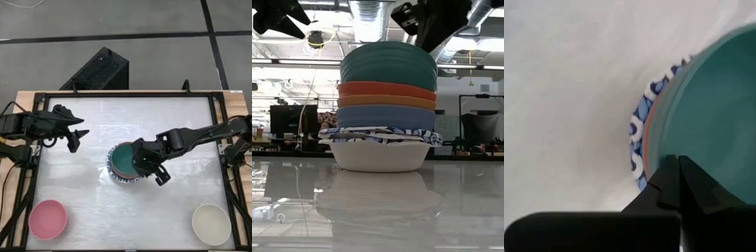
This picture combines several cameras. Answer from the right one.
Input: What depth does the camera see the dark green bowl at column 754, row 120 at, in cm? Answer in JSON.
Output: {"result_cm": 17}
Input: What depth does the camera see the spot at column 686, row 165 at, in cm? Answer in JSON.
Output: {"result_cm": 9}
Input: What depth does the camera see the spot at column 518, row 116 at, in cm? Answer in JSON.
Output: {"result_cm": 24}
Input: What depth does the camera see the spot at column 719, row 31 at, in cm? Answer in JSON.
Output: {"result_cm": 28}
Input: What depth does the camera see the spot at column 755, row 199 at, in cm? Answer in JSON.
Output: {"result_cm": 16}
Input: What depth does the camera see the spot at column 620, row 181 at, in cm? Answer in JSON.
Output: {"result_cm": 25}
